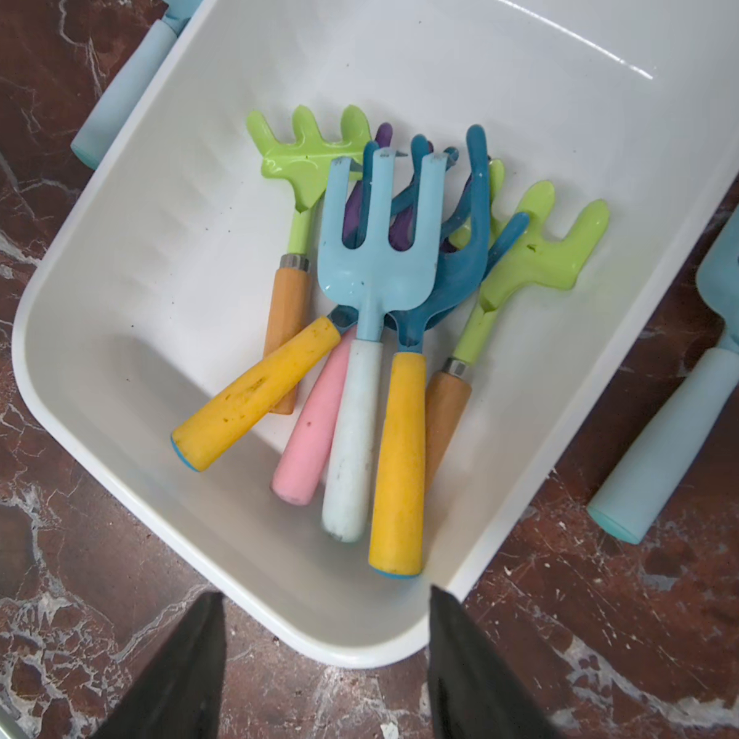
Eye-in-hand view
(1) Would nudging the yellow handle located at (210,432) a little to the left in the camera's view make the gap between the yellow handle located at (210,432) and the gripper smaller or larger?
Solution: Larger.
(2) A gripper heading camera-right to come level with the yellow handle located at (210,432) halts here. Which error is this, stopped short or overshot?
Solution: Overshot.
